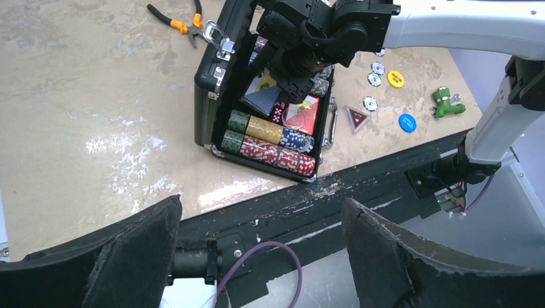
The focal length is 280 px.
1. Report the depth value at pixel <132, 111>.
50.7 centimetres
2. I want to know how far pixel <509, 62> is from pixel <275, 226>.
44.9 centimetres
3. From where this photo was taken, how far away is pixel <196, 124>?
40.3 centimetres
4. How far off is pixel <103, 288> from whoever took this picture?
7.8 centimetres
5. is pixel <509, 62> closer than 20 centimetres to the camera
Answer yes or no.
No
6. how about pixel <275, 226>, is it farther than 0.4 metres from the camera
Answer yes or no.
Yes
